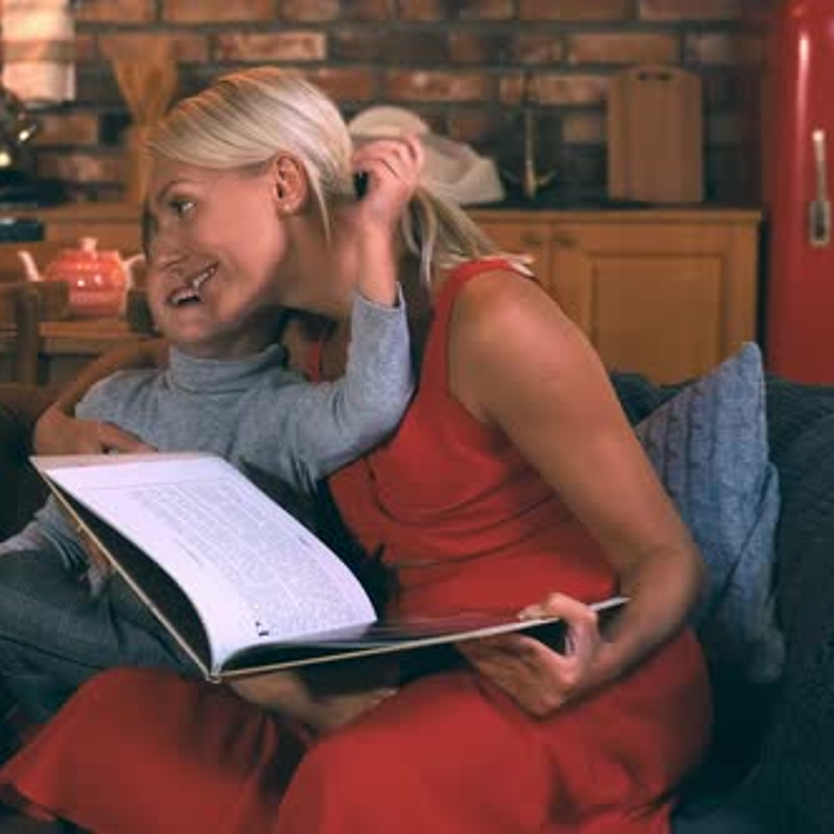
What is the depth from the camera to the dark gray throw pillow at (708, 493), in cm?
190.9
